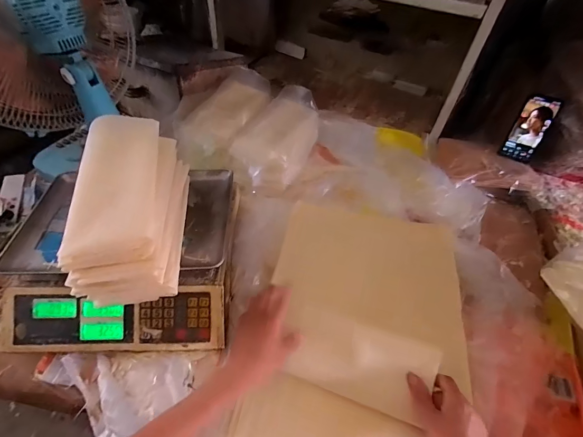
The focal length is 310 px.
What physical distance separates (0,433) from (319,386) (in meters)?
0.904

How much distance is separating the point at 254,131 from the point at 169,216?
0.296 m

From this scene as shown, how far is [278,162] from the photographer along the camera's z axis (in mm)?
654

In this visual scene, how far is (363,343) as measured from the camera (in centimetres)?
45.2

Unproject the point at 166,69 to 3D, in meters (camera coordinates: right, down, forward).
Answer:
(-0.316, -0.375, 0.780)

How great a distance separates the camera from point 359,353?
0.449 metres

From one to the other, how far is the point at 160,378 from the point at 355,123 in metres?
0.792

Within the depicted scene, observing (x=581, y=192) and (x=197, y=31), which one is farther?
(x=197, y=31)

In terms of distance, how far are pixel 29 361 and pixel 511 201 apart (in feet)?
3.359

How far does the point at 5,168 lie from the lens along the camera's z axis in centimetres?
135.6

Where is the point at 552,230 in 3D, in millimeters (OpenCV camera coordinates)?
(559, 27, 664)

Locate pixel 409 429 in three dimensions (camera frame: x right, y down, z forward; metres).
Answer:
(0.157, 0.280, 0.412)

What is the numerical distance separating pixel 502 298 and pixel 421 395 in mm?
243

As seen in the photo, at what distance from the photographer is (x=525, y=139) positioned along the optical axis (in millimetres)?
774

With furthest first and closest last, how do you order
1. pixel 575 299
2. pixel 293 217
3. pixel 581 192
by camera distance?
pixel 581 192
pixel 293 217
pixel 575 299

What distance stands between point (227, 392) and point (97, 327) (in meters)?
0.249

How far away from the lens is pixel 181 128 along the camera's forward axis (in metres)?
0.775

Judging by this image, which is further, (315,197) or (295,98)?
(295,98)

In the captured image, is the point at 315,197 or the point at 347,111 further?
the point at 347,111

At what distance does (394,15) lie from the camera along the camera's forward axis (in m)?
1.117

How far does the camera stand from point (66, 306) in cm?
47.0

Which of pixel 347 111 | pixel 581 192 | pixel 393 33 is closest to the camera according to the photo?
pixel 581 192

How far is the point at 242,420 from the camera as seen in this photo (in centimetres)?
42.3
